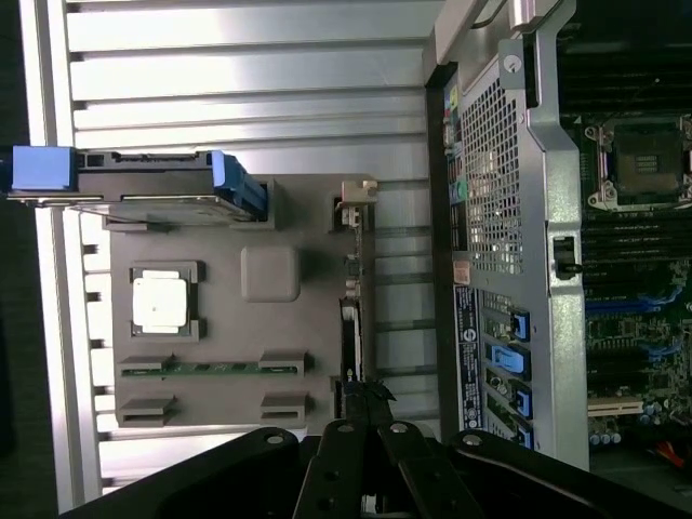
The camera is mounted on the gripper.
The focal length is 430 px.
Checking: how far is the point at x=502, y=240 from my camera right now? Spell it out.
Two hundred forty-eight millimetres.
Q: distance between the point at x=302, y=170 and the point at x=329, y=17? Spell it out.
One hundred thirty-one millimetres.
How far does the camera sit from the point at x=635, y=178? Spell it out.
Three hundred forty-six millimetres.
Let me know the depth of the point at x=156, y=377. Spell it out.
Three hundred twenty-five millimetres.
